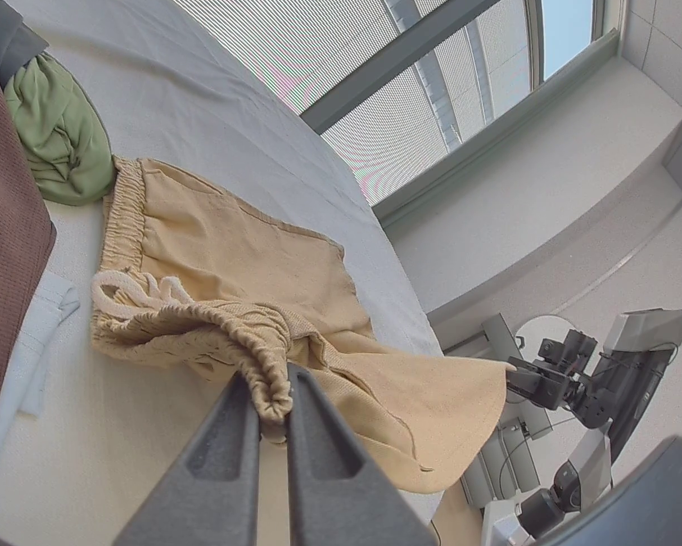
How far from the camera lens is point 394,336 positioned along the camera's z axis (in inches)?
27.14

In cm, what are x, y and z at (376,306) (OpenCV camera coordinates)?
(8.4, 7.7, 69.4)

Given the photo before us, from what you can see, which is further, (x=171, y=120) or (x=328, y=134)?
(x=328, y=134)

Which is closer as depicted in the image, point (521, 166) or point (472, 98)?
point (472, 98)

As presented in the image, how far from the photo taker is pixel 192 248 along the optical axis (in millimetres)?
220

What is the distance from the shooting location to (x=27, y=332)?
0.326ft

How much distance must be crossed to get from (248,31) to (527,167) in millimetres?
2091

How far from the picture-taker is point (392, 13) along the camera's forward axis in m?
1.096

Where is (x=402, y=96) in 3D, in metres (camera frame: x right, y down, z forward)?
(0.402, -0.986, 1.514)

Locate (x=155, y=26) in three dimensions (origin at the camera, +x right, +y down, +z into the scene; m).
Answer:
(-0.369, -0.516, 0.388)

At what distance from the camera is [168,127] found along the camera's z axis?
301 millimetres

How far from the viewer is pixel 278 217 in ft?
1.533

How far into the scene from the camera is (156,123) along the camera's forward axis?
279mm

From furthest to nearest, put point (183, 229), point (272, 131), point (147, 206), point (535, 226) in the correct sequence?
point (535, 226) → point (272, 131) → point (183, 229) → point (147, 206)

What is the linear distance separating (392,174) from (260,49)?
1318mm

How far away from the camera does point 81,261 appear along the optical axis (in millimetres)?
152

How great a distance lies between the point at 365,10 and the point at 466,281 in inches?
72.21

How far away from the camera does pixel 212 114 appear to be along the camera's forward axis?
1.410 feet

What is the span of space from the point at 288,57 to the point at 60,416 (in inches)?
57.73

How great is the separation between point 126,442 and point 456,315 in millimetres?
2811

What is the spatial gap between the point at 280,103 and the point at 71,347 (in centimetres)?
118.2

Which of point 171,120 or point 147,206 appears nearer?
point 147,206

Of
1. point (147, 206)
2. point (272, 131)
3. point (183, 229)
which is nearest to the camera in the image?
point (147, 206)
